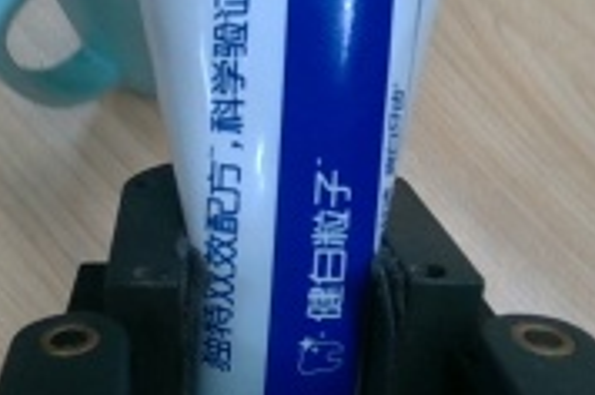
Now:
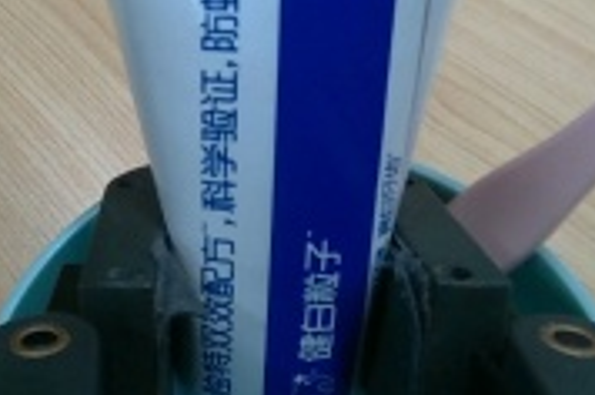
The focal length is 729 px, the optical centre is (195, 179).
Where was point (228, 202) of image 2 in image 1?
moved
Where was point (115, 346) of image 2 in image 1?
on the gripper
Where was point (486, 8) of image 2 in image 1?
out of view
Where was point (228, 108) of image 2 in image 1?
moved
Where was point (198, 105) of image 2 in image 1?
moved
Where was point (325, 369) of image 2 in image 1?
on the gripper
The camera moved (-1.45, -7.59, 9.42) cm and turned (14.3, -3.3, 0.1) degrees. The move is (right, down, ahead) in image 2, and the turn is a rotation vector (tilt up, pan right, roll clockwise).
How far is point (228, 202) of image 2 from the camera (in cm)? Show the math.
In image 1: it moved, so can't triangulate
Estimated depth ~ 6.5 cm
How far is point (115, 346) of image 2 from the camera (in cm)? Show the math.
In image 1: it moves with the camera, so can't triangulate
Estimated depth ~ 7.2 cm
